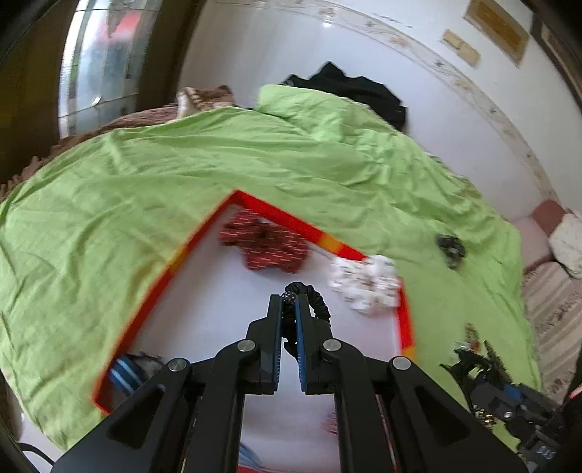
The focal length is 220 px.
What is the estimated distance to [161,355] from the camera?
0.443ft

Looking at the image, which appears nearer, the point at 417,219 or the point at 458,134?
the point at 417,219

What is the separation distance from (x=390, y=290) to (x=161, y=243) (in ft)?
0.842

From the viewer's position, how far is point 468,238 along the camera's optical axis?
1.735ft

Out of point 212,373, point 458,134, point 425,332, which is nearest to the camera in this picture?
point 212,373

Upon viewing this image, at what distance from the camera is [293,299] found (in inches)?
4.94

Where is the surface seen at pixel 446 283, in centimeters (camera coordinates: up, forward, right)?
(-9.0, 40.7, 35.2)

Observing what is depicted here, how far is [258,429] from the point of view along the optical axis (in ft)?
0.413

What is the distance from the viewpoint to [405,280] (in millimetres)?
348

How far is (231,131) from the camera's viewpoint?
433 mm

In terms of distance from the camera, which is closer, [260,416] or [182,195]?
[260,416]

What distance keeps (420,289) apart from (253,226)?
320mm

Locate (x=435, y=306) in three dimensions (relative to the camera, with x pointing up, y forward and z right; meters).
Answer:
(-0.116, 0.336, 0.269)

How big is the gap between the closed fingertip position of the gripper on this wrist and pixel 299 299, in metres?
0.015

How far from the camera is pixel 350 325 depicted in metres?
0.232

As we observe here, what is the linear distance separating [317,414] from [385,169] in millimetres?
559

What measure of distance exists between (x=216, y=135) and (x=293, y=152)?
167 millimetres

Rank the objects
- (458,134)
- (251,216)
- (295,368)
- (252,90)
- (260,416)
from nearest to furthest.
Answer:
(260,416) < (295,368) < (251,216) < (458,134) < (252,90)

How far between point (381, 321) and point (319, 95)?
1.866 feet

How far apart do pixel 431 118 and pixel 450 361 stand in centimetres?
83.8

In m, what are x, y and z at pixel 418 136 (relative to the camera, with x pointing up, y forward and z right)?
(0.425, 0.711, 0.515)

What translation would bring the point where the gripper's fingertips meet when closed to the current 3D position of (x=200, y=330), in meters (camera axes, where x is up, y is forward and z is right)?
(-0.037, 0.034, -0.073)

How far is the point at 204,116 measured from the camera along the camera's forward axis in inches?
16.11

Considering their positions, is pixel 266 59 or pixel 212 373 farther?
pixel 266 59

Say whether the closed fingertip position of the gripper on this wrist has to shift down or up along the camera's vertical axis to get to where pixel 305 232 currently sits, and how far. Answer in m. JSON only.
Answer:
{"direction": "up", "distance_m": 0.049}

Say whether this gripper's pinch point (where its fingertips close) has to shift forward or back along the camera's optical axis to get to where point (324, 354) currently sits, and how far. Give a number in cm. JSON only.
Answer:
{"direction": "back", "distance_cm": 5.5}

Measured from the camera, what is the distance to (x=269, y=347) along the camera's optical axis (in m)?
0.083
